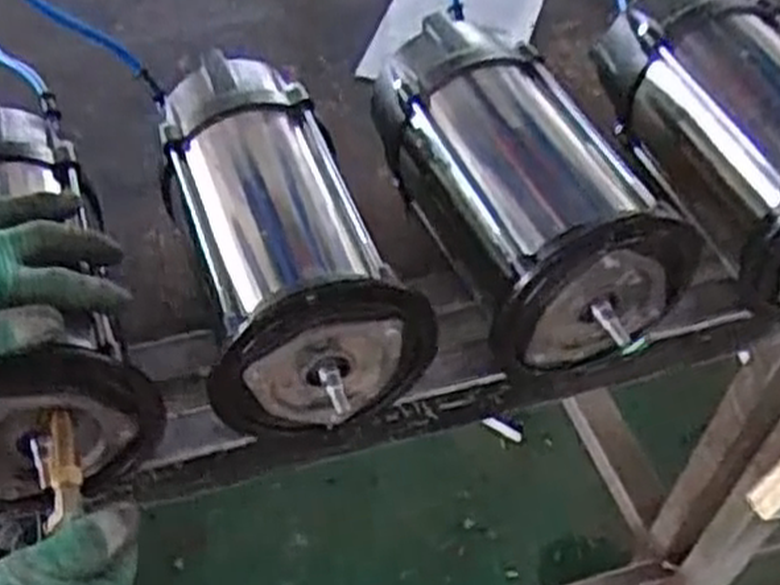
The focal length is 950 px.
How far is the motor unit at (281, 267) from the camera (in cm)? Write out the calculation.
Edges: (242, 56), (329, 430)
Real size ≈ 25.8 cm
Size in the image = √((329 − 242)² + (430 − 56)²) = 384 px
Distance = focal length × real size / size in the image = 950 × 25.8 / 384 = 63.8 cm
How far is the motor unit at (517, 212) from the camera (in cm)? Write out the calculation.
Edges: (390, 56), (640, 337)
Real size ≈ 26.4 cm
Size in the image = √((640 − 390)² + (337 − 56)²) = 376 px
Distance = focal length × real size / size in the image = 950 × 26.4 / 376 = 66.7 cm
